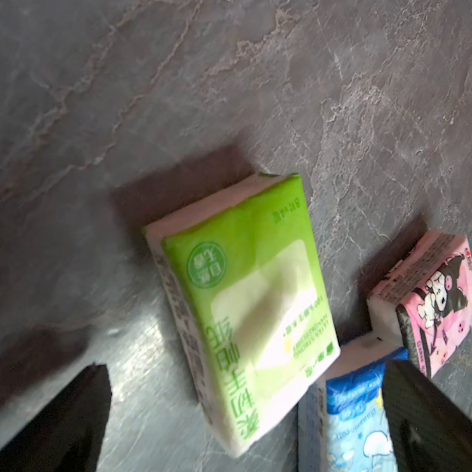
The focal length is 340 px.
Taking the pink packet at (423, 305) as reference, the green packet at (236, 255) appears on the left side in the photo.
the depth move for the green packet at (236, 255) to reach the pink packet at (423, 305), relative to the camera, is farther
